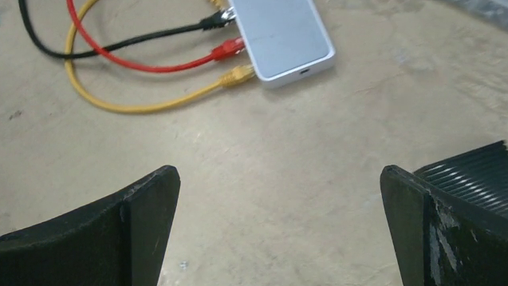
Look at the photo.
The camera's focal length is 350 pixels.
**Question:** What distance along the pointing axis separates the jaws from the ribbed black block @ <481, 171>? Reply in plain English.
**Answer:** About 71 mm, forward only.

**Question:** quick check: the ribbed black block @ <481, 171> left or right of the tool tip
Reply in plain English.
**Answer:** Right.

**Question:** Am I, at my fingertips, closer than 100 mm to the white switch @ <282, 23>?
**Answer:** No.

